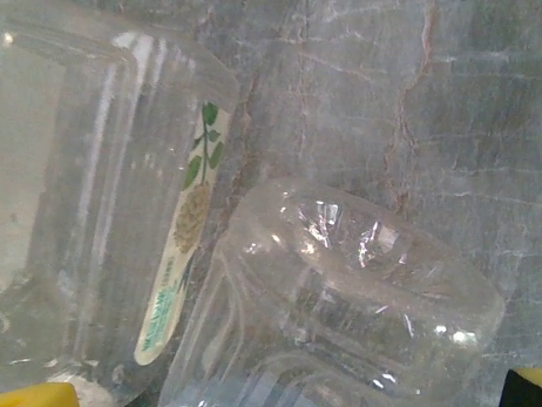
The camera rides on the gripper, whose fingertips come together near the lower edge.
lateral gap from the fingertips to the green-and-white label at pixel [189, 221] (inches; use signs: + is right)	-1.1
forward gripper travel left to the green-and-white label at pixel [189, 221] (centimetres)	4.8
